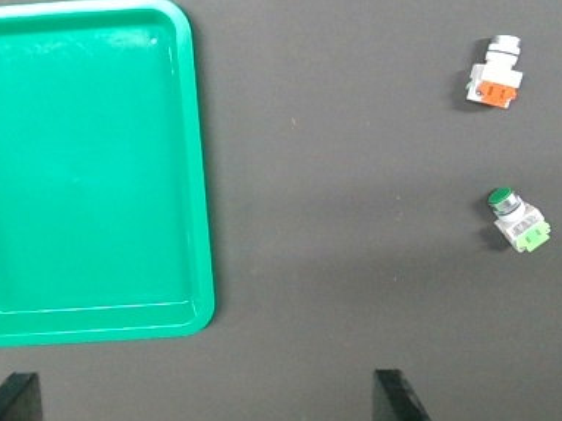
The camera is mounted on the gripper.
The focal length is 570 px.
Locate any white buttons with one point.
(x=498, y=78)
Check whether the distance from the camera to point (x=160, y=188) is below 700 millimetres. (yes/no)
Yes.
Find the green tray. Give the pixel, then the depth in mm.
(x=66, y=173), 555 millimetres
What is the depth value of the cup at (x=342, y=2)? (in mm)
I don't see any cup in this image.
